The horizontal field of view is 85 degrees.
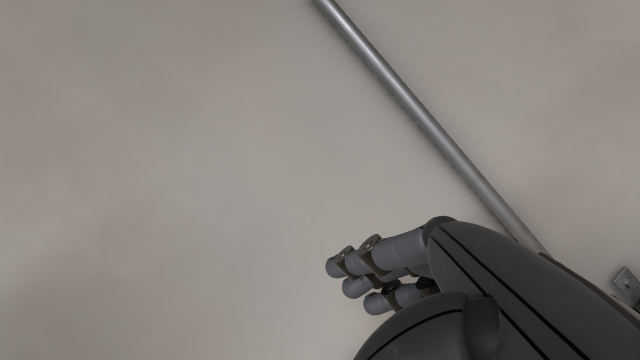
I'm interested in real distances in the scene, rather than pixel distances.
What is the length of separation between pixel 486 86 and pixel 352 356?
1.031ft

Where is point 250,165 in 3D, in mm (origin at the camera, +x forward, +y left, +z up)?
(335, 67, 14)

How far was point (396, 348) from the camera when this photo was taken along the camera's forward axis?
0.245 ft

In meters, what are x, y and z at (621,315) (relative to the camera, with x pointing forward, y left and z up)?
(0.061, -0.053, -0.024)

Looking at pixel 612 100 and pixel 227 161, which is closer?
pixel 227 161

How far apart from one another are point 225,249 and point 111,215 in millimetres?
104

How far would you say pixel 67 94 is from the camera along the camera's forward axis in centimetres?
31.9

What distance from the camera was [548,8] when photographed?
411 millimetres

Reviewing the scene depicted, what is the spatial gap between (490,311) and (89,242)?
334mm

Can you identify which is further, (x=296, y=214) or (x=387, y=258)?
(x=296, y=214)

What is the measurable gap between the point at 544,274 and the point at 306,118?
295mm

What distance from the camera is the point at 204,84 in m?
0.339

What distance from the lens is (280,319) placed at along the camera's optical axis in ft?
1.054

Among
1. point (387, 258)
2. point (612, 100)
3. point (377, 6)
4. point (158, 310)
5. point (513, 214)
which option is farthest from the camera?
point (612, 100)

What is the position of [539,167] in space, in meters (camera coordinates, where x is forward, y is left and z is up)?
(0.382, -0.240, 0.014)

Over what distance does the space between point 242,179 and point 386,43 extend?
0.687 ft

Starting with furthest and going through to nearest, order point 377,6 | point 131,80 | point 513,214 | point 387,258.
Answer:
point 377,6, point 513,214, point 131,80, point 387,258

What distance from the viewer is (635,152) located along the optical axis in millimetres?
403

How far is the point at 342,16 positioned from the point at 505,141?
0.718 ft

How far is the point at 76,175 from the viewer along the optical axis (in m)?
0.311

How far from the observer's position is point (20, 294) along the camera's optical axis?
0.293m

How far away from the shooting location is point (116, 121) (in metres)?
0.322

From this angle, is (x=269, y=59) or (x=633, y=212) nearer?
(x=269, y=59)
